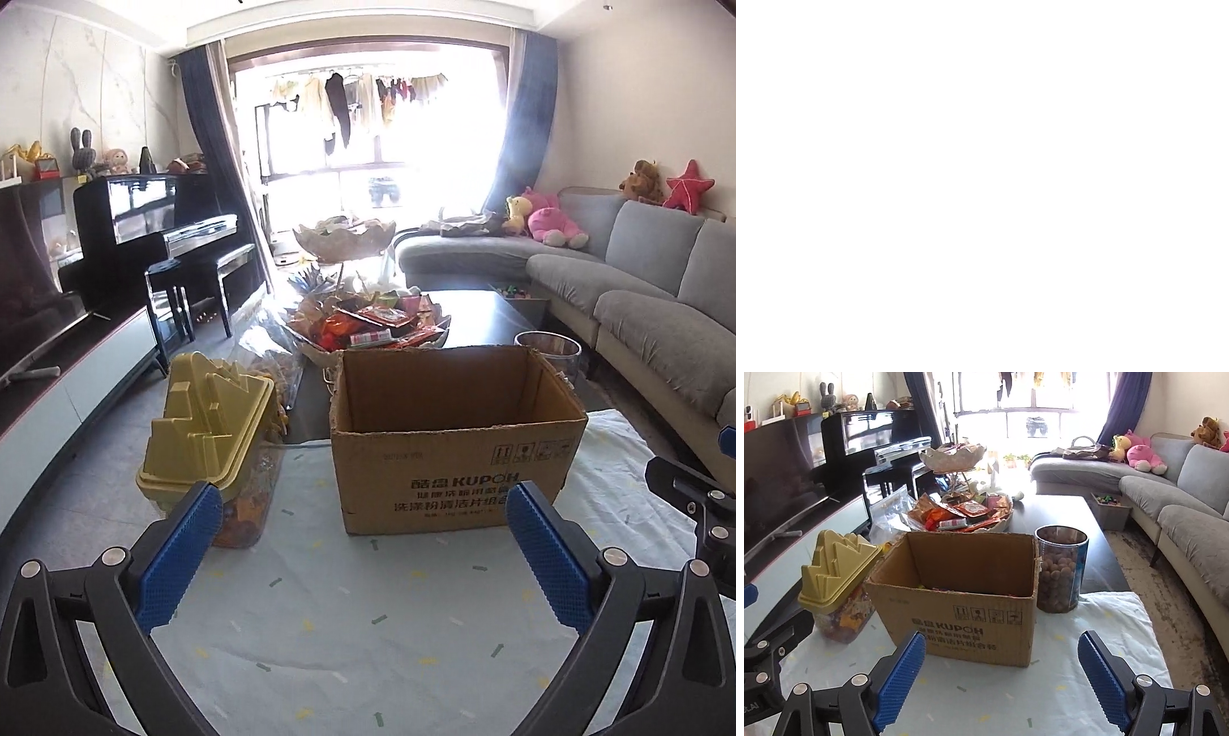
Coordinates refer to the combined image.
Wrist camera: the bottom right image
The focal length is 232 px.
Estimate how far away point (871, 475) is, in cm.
183.5
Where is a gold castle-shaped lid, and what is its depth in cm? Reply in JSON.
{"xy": [837, 568], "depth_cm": 35.0}
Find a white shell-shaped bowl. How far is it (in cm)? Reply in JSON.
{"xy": [961, 514], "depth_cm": 55.9}
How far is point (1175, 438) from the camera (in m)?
1.593
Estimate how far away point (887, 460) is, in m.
1.496
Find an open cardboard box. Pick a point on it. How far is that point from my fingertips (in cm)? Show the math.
Where the fingertips would meet: at (1003, 632), depth: about 12.9 cm
Open cardboard box: at (961, 602), depth: about 25.8 cm
Forward = object depth - fingertip depth = 25.8 - 12.9 = 12.9 cm
Right of the fingertips: about -4.7 cm
Down from the fingertips: about 0.3 cm
Total distance = sqrt(forward^2 + right^2 + down^2) = sqrt(12.9^2 + (-4.7)^2 + 0.3^2) = 13.7 cm
